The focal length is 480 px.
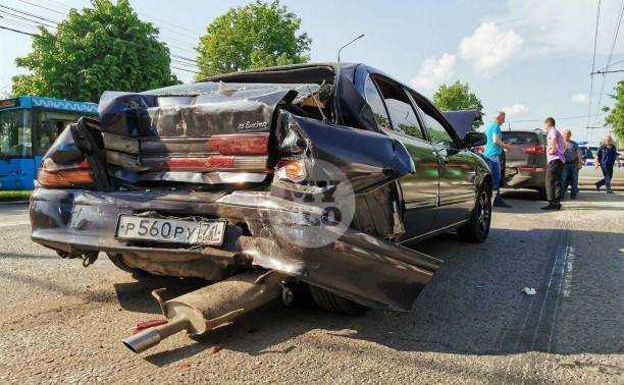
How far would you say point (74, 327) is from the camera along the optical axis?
2.80 meters

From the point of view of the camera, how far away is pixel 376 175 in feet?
8.51

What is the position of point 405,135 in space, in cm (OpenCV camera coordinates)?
(71, -43, 364)

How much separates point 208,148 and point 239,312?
97 cm

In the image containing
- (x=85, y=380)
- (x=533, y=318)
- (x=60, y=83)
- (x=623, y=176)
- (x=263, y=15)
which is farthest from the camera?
(x=263, y=15)

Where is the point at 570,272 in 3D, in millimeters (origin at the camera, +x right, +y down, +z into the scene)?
(2322, 719, 4297)

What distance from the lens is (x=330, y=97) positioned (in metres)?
2.93

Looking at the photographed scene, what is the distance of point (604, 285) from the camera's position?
3.84m

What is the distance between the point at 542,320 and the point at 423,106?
2184 millimetres

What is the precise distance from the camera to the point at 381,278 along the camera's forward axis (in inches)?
99.0

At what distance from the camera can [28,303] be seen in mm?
3260

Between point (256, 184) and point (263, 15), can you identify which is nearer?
point (256, 184)

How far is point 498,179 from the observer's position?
29.8 feet

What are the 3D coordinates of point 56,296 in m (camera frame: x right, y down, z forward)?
(-1.82, 0.74, 3.40)

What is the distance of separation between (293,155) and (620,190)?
1562 cm

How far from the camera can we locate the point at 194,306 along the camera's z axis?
7.77 ft

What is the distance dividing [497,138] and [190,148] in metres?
7.34

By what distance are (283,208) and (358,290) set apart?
0.57 m

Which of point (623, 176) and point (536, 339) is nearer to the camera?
point (536, 339)

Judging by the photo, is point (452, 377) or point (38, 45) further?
point (38, 45)

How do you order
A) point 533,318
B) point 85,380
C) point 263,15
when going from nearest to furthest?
point 85,380 < point 533,318 < point 263,15

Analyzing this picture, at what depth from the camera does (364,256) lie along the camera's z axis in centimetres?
246

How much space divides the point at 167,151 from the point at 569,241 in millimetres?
4973
